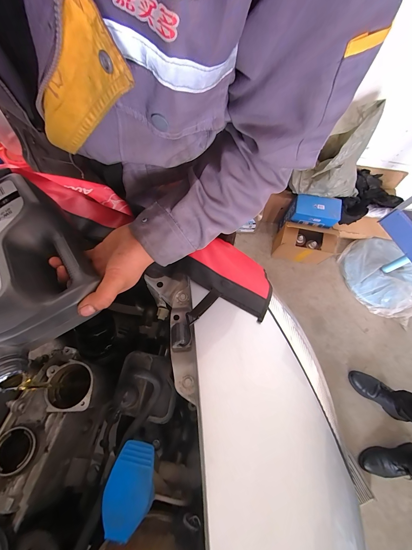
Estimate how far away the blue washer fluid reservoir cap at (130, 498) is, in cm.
29.5
